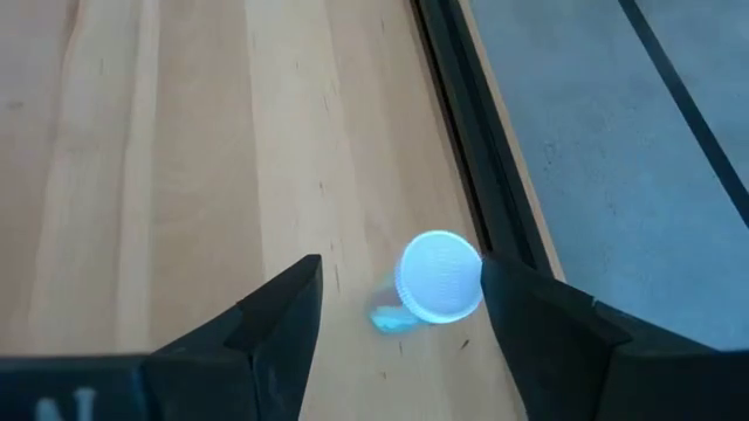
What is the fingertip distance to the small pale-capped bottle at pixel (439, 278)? About 8 mm.
